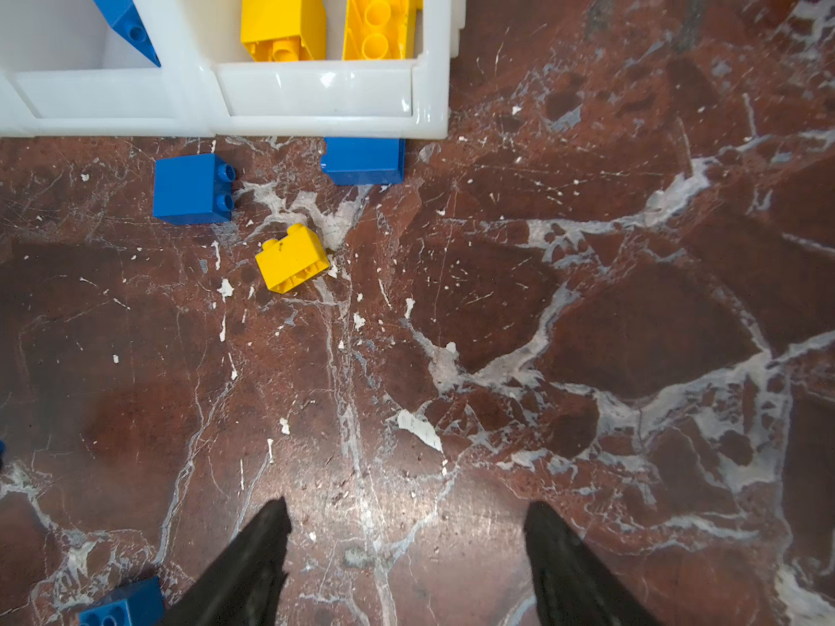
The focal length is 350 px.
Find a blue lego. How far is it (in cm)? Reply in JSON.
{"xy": [193, 179], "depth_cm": 19.6}
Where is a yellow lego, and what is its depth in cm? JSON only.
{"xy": [291, 259], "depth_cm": 18.2}
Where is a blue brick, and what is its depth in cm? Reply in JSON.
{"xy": [131, 605], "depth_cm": 18.2}
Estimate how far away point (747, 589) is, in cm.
15.0
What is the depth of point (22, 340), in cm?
23.0
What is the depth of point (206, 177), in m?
0.195
